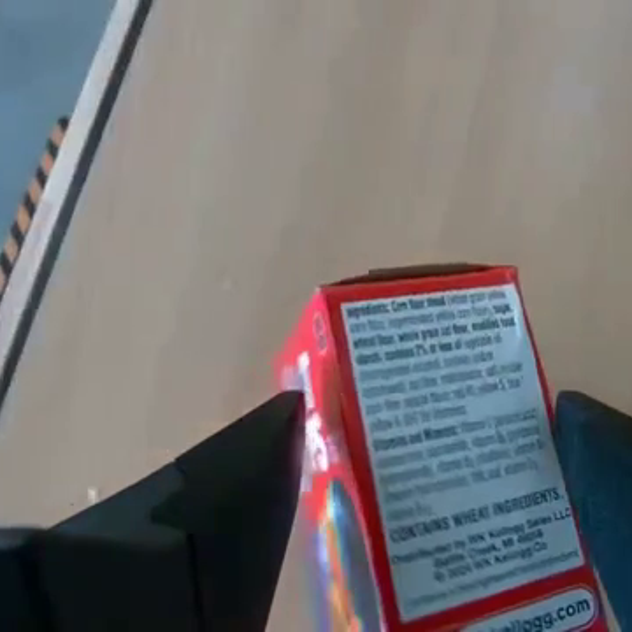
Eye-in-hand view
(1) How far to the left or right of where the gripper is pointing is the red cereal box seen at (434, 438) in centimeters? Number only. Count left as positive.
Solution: 0.2
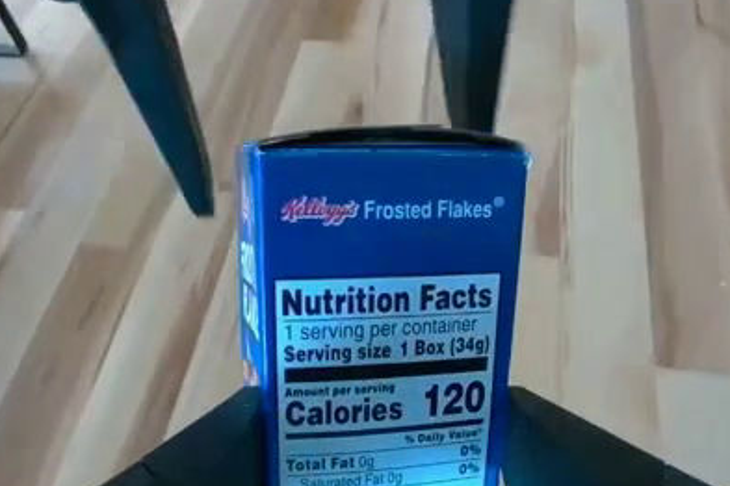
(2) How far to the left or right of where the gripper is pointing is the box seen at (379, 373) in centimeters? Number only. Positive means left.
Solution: 0.3
